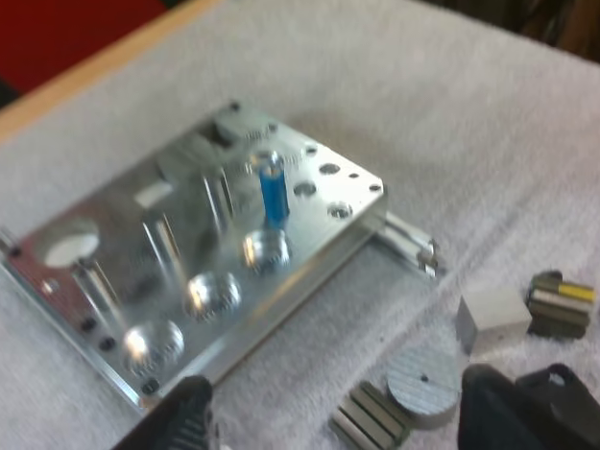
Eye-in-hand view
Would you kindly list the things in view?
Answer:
There is a metal plate with pins and holes, a blue piece standing on it, a metal cube, a round grey piece, some grooved pieces and dark gripper fingers, all around a pale grey cloth-like surface.
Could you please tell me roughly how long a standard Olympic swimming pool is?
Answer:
50 metres
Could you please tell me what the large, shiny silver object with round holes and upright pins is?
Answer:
A metal plate or fixture
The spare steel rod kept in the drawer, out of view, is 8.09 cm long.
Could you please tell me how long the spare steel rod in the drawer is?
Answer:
8.09 cm
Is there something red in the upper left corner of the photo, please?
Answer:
Yes, there is a red area in the upper left corner.
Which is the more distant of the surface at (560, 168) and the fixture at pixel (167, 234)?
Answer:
the surface at (560, 168)
